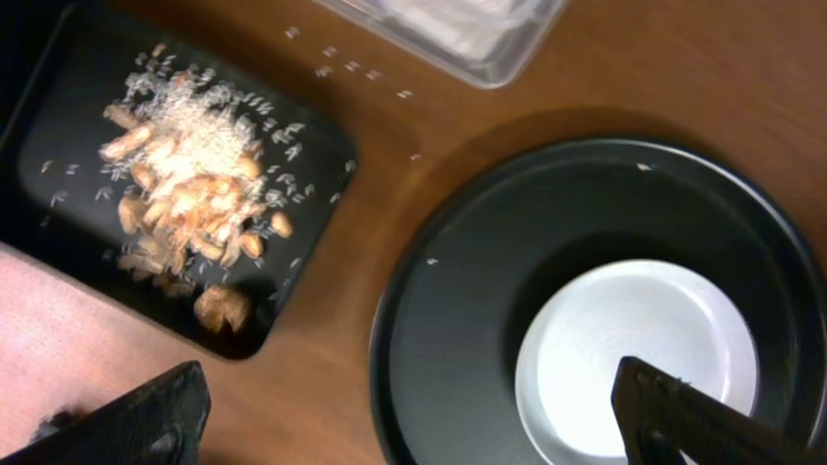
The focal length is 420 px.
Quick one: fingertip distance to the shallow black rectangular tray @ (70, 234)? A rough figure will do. 36 centimetres
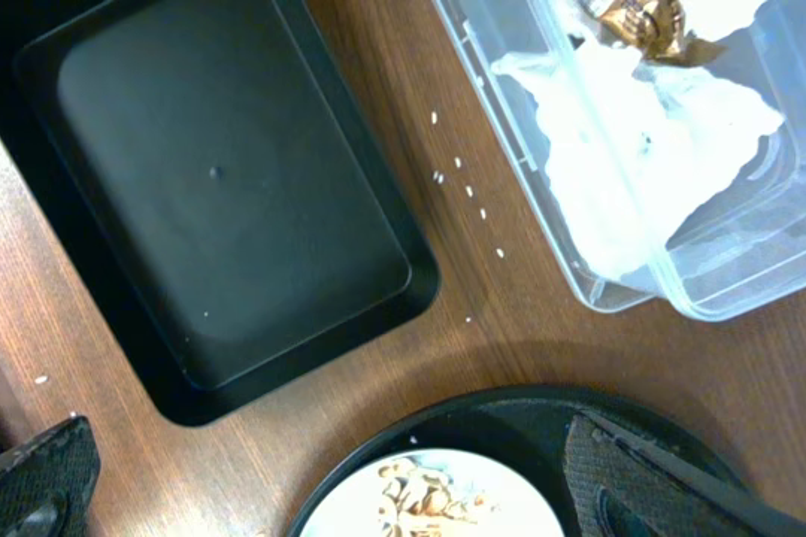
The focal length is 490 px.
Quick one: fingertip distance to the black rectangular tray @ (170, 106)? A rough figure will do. 27 centimetres
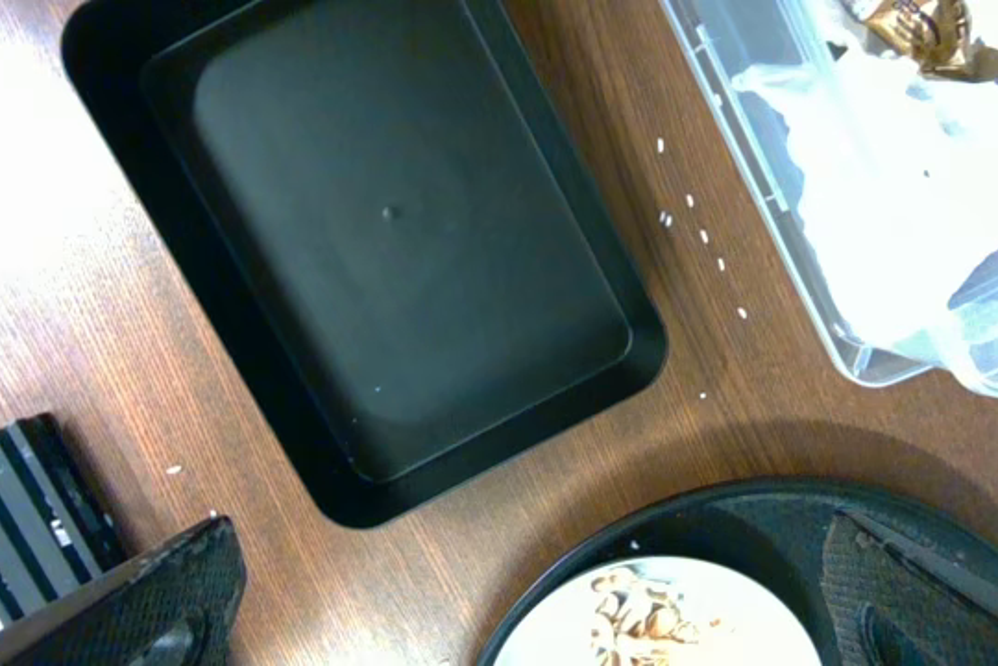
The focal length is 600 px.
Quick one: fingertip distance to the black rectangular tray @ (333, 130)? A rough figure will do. 27 centimetres
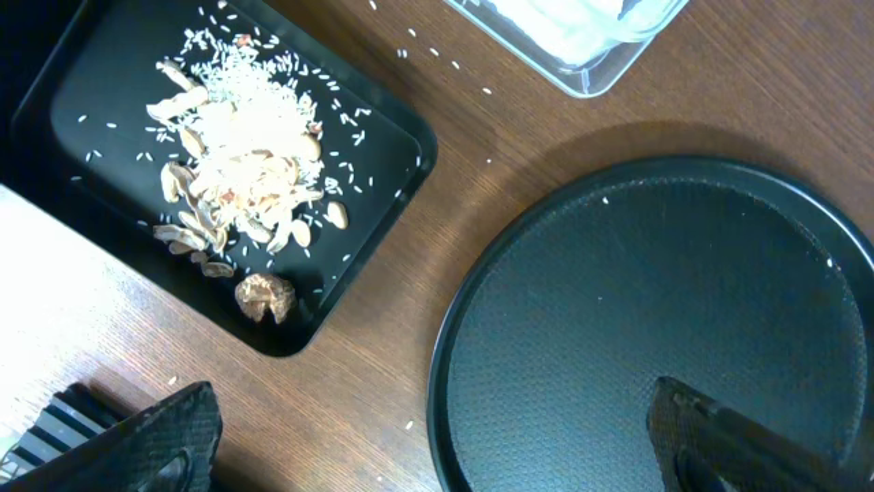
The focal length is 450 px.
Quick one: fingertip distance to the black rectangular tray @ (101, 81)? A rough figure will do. 35 centimetres
